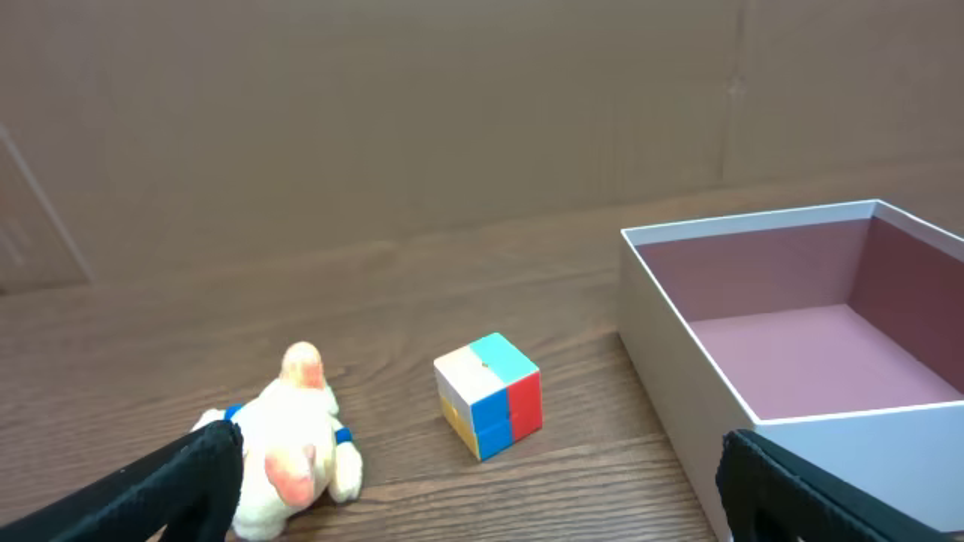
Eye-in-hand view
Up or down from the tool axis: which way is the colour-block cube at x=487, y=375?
down

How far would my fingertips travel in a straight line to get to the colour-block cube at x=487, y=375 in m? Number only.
0.20

